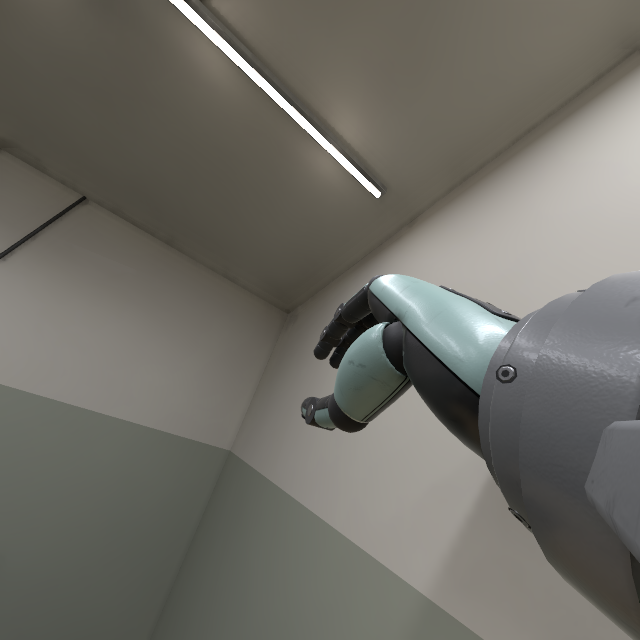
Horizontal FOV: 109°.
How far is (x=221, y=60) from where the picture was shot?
0.92m

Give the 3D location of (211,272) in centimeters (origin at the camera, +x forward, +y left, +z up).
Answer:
(223.6, 108.1, 47.3)

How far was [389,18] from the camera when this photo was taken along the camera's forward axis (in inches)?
28.60

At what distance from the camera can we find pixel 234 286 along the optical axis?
2.32m

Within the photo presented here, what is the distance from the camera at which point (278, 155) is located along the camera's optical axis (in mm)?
1168

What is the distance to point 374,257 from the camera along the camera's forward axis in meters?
1.42

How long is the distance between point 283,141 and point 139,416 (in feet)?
6.62

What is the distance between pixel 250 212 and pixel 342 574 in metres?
1.77

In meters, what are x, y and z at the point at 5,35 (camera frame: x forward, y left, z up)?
(1.060, 1.485, 1.343)

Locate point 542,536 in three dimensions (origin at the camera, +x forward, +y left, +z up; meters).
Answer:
(0.037, -0.037, -0.036)

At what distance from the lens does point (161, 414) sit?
5.593 feet

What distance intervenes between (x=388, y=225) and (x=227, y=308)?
165.0 centimetres

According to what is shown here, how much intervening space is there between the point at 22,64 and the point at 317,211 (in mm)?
1648

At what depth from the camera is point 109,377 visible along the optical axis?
5.288 ft

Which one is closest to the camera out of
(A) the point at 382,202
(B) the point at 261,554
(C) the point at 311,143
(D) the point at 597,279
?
(D) the point at 597,279

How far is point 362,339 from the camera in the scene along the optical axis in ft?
0.31

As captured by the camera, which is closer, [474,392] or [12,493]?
[474,392]

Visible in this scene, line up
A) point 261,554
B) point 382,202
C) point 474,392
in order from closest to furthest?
1. point 474,392
2. point 261,554
3. point 382,202

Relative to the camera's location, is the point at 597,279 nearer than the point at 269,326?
Yes

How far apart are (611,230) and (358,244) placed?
1115 mm

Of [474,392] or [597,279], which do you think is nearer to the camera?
[474,392]

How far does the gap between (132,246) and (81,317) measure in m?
0.70

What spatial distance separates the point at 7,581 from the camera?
3.845 feet
